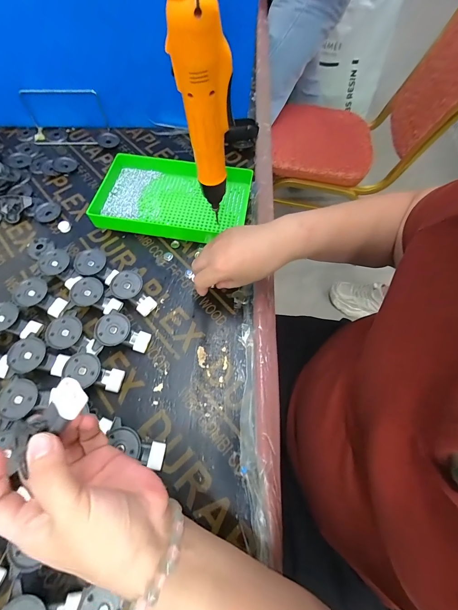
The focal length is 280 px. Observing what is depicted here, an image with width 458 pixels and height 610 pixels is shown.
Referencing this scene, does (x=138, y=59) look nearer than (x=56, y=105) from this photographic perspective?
Yes

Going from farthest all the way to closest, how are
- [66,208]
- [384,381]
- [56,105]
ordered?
[56,105], [66,208], [384,381]

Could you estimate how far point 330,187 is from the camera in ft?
3.283

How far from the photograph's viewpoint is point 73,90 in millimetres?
496

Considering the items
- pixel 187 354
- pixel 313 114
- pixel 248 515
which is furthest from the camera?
pixel 313 114

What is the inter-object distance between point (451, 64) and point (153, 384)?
3.866 ft

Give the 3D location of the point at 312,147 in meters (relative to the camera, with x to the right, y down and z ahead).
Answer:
(0.341, -0.653, 1.151)

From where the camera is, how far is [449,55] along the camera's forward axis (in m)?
0.824

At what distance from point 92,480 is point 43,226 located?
1.343 ft

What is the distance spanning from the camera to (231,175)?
1.597ft

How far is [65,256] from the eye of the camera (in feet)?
1.321

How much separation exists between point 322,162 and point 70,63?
1020mm

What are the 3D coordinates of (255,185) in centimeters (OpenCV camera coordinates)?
(4.8, -22.0, 50.8)

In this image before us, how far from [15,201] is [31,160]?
12.9 cm

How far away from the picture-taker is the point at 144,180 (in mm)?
490

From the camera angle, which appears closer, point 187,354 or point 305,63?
point 187,354

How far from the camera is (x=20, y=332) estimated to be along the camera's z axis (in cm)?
36.0

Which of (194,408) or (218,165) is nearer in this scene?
(218,165)

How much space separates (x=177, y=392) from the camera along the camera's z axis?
35.2 cm

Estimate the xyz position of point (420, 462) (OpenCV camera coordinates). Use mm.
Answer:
(142, 117, 223)

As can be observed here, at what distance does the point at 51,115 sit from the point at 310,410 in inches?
28.88

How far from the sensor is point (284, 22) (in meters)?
0.824

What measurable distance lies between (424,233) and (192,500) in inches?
13.95
